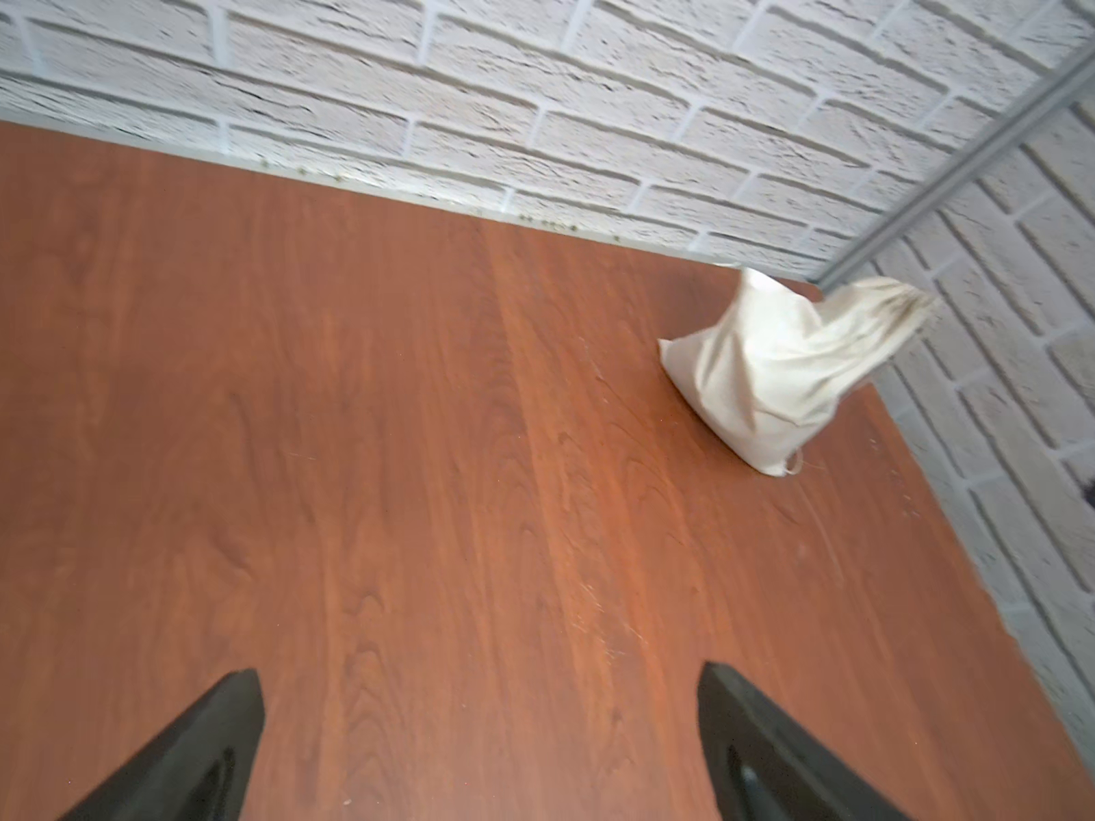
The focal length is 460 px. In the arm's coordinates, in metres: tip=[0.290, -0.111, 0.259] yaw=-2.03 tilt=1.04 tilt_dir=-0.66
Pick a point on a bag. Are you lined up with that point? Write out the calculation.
Bag: at (763, 371)
Spot straight below the gripper: (358, 705)
Gap right in the picture ≈ 0.312 m
Gap up in the picture ≈ 0.241 m
Picture right, in the arm's axes = (cos(yaw), sin(yaw)) = (cos(-2.03), sin(-2.03)) = (-0.443, -0.896)
Picture up, in the arm's axes = (-sin(yaw), cos(yaw)) = (0.896, -0.443)
Move = gap right × picture right + gap up × picture up = 0.312 × (-0.443, -0.896) + 0.241 × (0.896, -0.443) = (0.078, -0.386) m
Goal = tip + move = (0.290, -0.111) + (0.078, -0.386) = (0.368, -0.497) m
Length of the move = √(0.078² + (-0.386)²) = 0.394 m
Lined up (within 0.02 m)? 0.394 ≥ 0.02, so no
